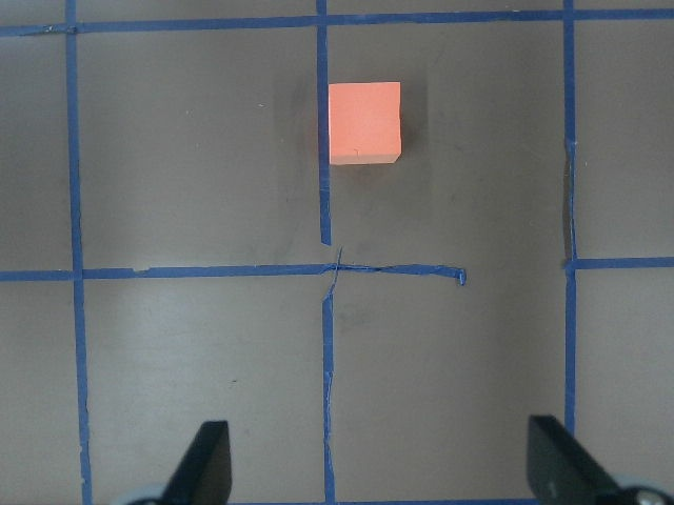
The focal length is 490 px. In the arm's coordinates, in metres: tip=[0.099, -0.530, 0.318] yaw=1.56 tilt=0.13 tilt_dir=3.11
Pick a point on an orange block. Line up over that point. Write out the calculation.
Orange block: pixel (363, 107)
Where the gripper would land: (354, 320)
Gap right in the image ≈ 0.011 m
Gap up in the image ≈ 0.187 m
Image right, in the arm's axes = (cos(yaw), sin(yaw)) = (cos(1.56), sin(1.56)) = (0.011, 1.000)
Image up, in the arm's axes = (-sin(yaw), cos(yaw)) = (-1.000, 0.011)
Move = gap right · image right + gap up · image up = 0.011 · (0.011, 1.000) + 0.187 · (-1.000, 0.011) = (-0.187, 0.013) m
New position = tip + move = (0.099, -0.530) + (-0.187, 0.013) = (-0.088, -0.517) m
Distance to move = √((-0.187)² + 0.013²) = 0.187 m
Lined up before the move (within 0.02 m)? 0.187 ≥ 0.02, so no
